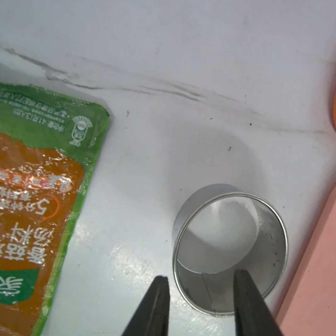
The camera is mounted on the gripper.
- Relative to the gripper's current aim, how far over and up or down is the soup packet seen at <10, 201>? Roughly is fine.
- left 102mm; up 13mm
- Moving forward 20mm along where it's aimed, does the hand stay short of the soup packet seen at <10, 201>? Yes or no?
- yes
